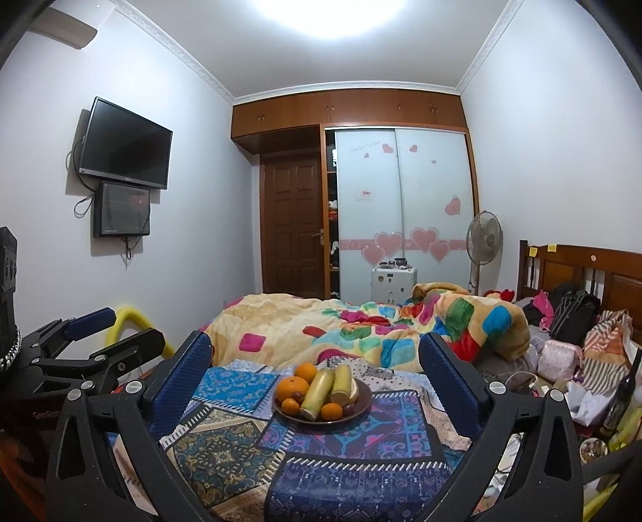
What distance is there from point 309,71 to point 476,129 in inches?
68.10

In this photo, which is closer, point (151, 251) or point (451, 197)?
point (151, 251)

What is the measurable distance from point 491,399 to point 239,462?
363mm

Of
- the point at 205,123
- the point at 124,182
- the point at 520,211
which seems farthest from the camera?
the point at 205,123

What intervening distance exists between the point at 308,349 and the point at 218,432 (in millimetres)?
453

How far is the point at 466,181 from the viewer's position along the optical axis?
2020 mm

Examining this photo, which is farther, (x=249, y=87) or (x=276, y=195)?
(x=276, y=195)

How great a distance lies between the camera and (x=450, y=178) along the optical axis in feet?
6.734

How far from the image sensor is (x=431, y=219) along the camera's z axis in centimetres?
214.0

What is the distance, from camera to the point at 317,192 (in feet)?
9.525

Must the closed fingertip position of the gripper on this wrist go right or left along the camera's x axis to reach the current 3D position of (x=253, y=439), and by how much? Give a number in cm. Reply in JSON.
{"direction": "left", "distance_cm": 10.0}

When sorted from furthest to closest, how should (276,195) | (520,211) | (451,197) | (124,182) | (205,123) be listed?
(276,195) > (451,197) > (205,123) > (520,211) > (124,182)

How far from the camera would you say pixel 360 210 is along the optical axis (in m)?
2.289

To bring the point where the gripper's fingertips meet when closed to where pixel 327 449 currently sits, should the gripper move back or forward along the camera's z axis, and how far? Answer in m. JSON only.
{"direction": "forward", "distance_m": 0.180}

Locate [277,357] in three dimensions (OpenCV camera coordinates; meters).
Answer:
(-0.117, 0.296, 0.772)

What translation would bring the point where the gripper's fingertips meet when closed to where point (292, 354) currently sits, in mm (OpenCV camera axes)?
(-71, 252, 651)

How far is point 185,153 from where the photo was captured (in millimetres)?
1681

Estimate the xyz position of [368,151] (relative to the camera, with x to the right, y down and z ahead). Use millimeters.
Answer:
(538, -1127, 2205)

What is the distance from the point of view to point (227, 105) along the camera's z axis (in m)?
2.221

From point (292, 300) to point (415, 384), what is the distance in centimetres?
87.4

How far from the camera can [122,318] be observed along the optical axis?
1071mm

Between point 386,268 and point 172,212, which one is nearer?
point 172,212

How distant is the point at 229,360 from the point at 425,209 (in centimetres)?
209.5

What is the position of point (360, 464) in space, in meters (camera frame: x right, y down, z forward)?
(0.068, 0.284, 0.269)

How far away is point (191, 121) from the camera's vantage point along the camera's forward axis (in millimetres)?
1686

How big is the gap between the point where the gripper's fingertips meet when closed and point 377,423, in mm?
355

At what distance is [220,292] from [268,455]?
2.188 m
